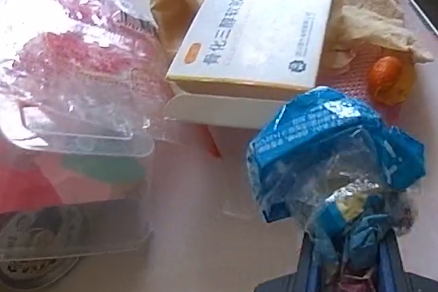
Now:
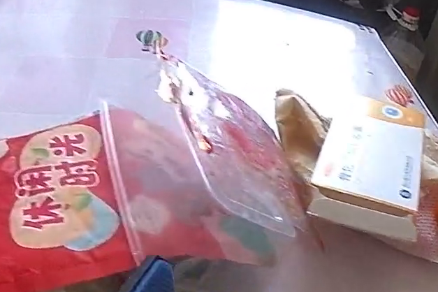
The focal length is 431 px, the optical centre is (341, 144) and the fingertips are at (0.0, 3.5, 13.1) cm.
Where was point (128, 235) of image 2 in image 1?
out of view
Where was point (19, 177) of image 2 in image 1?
out of view
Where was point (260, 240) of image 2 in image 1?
[121, 166]
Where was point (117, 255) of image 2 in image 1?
out of view
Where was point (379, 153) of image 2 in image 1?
[266, 17]
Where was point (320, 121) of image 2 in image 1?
out of view
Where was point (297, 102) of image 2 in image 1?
out of view
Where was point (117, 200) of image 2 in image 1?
out of view
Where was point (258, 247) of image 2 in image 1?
[116, 176]
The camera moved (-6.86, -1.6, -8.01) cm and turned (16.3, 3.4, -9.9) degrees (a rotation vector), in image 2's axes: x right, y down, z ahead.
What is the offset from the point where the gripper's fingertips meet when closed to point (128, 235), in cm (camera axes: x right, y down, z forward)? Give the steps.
Match in image 1: out of view, so can't triangulate
Depth ≈ 18.3 cm
Right of the camera ≈ -10.1 cm
Down from the camera ≈ 4.3 cm
From the fingertips = (right, down, depth) - fingertips = (-10.1, 4.3, 18.3) - (0.0, 3.5, 13.1) = (-10.1, 0.8, 5.2) cm
Between the fingers? no
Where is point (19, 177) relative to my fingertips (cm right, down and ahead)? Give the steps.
Match in image 1: out of view, so can't triangulate
Depth ≈ 19.1 cm
Right of the camera ≈ -18.1 cm
Down from the camera ≈ 1.8 cm
From the fingertips = (right, down, depth) - fingertips = (-18.1, 1.8, 19.1) - (0.0, 3.5, 13.1) = (-18.1, -1.7, 6.0) cm
Between the fingers? no
